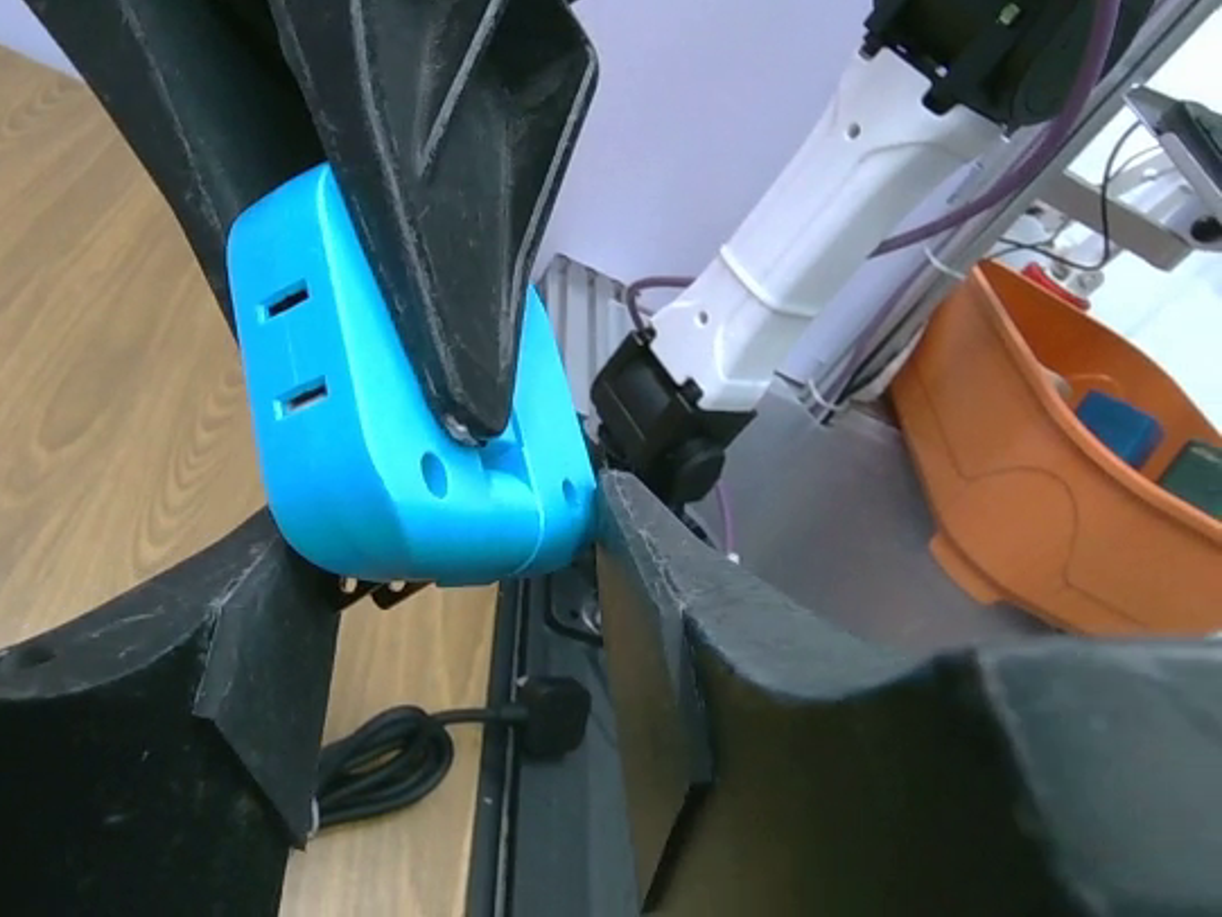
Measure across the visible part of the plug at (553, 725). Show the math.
Physical span ≈ 4.1 cm
Endpoints: (553, 678), (553, 757)
Span in pixels = 757 - 678 = 79 px
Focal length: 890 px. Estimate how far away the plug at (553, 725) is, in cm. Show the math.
Depth = focal length × physical span / span in pixels = 890 × 4.1 / 79 = 46.2 cm
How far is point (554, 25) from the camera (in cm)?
14.8
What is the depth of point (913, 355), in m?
0.926
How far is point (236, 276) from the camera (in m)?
0.109
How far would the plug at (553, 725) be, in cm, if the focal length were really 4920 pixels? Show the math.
Depth = focal length × physical span / span in pixels = 4920 × 4.1 / 79 = 255.3 cm
